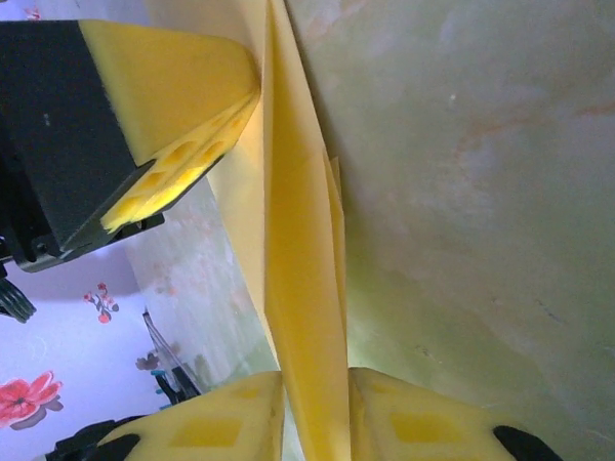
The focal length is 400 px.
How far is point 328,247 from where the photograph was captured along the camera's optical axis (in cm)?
9.2

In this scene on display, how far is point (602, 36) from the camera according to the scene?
0.046m

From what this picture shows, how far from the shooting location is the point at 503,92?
58 millimetres

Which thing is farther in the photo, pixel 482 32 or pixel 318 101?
pixel 318 101

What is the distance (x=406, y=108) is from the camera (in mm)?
73

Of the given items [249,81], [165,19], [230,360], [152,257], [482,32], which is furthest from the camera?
[152,257]

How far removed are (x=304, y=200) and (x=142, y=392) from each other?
30.01 inches

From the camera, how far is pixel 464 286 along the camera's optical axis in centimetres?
7.6

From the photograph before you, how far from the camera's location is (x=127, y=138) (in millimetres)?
90

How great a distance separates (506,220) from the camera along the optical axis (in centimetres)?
6.4

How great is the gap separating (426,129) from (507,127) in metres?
0.015

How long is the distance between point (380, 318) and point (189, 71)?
78 millimetres

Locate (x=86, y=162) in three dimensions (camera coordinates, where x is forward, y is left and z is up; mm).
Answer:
(94, 52, 16)

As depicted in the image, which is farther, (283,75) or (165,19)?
(165,19)

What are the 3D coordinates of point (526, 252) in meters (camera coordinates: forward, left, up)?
(0.063, -0.035, -0.004)

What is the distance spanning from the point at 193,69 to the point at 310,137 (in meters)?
0.035

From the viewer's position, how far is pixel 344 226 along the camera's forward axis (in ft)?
0.335

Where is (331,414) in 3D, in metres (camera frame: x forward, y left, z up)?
(0.091, -0.006, -0.042)

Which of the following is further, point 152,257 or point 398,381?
point 152,257

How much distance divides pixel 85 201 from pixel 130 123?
0.074ft

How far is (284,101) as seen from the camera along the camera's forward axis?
0.095 m

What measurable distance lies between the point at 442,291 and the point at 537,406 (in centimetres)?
2.6

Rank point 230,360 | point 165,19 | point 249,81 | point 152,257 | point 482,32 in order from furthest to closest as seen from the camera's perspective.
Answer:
point 152,257, point 230,360, point 165,19, point 249,81, point 482,32
